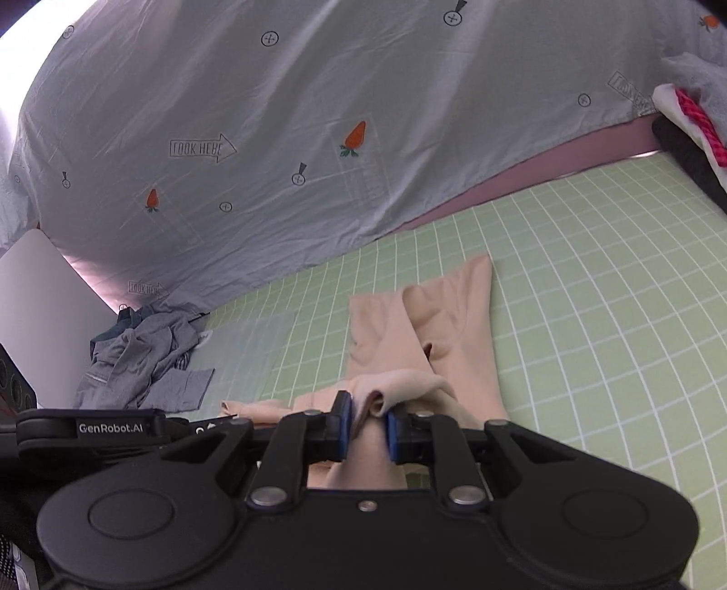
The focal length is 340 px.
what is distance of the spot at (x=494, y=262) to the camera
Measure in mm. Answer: Looks like 449 millimetres.
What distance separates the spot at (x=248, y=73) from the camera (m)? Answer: Its depth is about 0.426 metres.
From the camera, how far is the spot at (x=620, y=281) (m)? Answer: Roughly 0.318 metres from the viewpoint.
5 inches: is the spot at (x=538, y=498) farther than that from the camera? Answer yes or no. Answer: No.
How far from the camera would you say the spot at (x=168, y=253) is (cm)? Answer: Somewhere near 74.5 centimetres.
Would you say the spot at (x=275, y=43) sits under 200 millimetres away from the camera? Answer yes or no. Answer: No.
